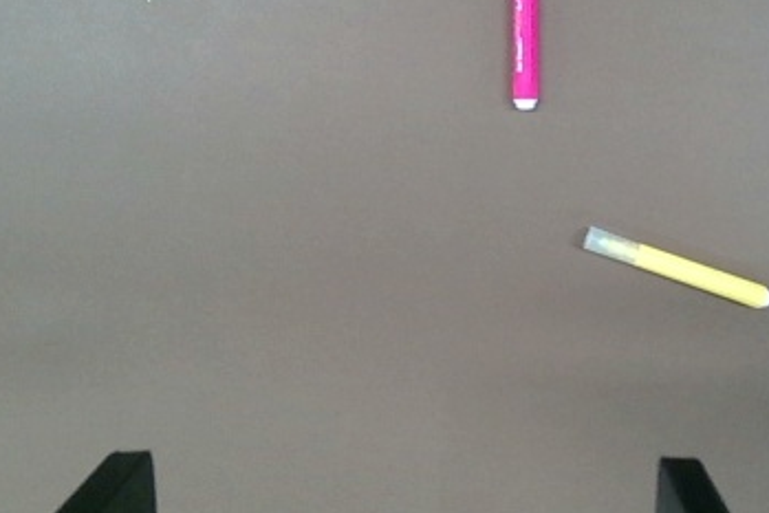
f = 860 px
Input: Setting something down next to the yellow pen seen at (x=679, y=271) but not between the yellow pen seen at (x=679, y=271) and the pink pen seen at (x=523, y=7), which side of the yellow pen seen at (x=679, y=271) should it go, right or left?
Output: right
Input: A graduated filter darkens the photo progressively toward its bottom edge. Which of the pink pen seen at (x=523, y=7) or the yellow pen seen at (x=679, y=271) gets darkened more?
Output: the yellow pen
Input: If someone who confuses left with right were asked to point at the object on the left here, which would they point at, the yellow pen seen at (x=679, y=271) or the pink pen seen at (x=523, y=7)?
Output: the yellow pen
